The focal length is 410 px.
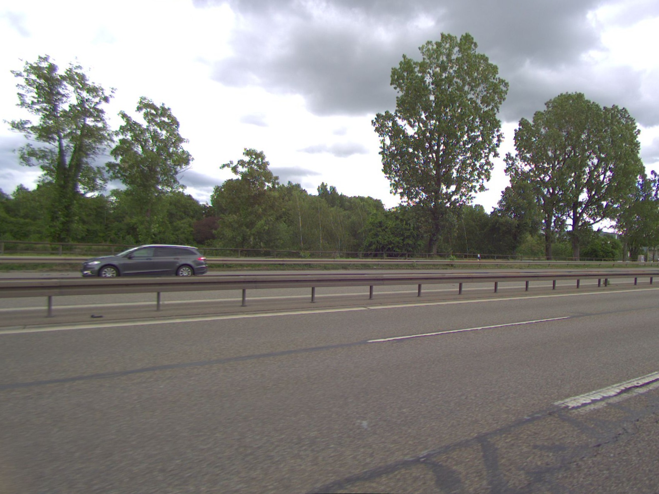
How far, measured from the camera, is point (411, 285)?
606 inches

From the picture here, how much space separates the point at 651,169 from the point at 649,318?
79534 millimetres

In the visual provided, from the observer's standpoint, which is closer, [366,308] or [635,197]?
[366,308]

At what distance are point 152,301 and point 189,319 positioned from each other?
253 centimetres

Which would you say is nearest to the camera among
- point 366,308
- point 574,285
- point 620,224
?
point 366,308

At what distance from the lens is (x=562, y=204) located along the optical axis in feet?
186

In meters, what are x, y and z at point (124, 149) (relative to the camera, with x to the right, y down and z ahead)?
(-15.02, -6.88, 31.01)

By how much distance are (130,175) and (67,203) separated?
14.5 ft

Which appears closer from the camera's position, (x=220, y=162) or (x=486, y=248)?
(x=220, y=162)

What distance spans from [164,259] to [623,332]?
1639 cm

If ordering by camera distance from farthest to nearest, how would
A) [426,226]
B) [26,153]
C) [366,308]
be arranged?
[426,226] → [26,153] → [366,308]

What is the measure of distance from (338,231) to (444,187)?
47.8 ft

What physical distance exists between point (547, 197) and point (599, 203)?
12544 mm

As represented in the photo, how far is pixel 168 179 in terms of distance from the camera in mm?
32091

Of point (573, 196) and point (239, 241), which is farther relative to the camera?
point (573, 196)

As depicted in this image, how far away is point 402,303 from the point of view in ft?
34.9

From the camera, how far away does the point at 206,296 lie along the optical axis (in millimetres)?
11025

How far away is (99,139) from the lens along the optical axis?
28499 mm

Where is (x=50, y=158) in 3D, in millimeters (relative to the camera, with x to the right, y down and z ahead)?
(-18738, -5731, 28775)

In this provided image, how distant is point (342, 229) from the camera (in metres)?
42.7

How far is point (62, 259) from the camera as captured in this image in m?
22.0

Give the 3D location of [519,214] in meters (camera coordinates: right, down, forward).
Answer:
(24.88, -4.12, 51.39)

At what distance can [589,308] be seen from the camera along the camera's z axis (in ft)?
34.7
